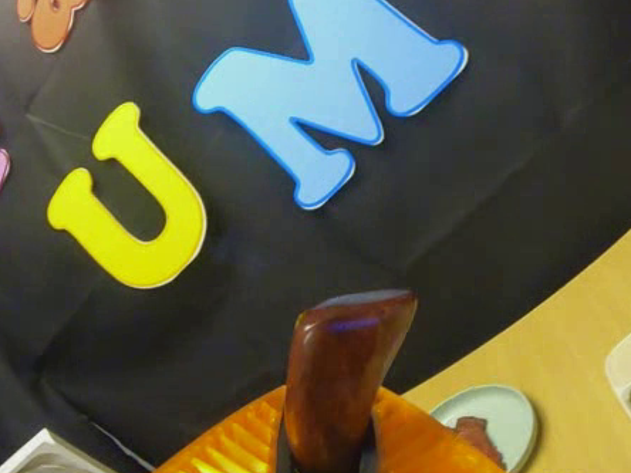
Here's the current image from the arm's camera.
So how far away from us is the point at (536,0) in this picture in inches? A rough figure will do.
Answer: 20 in
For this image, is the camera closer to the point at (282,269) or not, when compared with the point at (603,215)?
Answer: nope
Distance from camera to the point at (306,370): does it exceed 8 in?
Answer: nope
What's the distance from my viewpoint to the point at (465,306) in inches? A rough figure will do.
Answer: 26 in
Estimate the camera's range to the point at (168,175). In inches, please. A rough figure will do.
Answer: 28 in
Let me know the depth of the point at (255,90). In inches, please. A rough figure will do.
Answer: 25 in
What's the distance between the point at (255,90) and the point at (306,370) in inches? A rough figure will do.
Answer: 25 in
